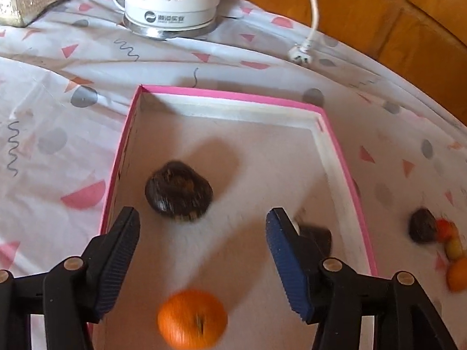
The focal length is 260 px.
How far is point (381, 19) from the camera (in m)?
0.343
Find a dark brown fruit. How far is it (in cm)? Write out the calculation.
Position in the image: (176, 192)
Endpoints: (153, 173), (203, 213)
Span in the image = √((203 - 153)² + (213 - 173)²) = 64 px
Actual span ≈ 4.3 cm
Distance from the camera = focal length · actual span / span in the image = 260 · 4.3 / 64 = 17.5 cm
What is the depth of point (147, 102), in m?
0.242
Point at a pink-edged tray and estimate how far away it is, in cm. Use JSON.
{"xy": [264, 154], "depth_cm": 23.7}
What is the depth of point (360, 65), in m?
0.389
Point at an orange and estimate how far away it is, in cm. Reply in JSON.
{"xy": [193, 319], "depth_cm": 11.3}
